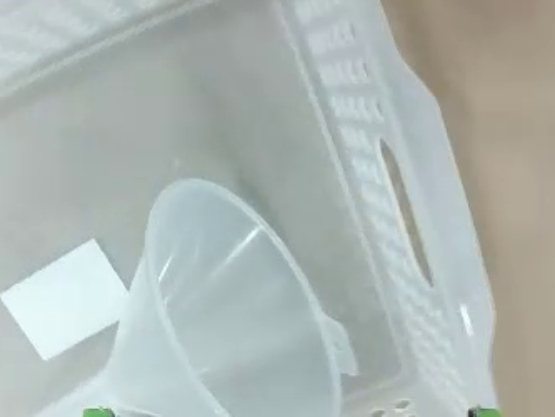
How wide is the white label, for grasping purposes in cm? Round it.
around 4 centimetres
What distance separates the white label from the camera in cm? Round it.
around 25 centimetres
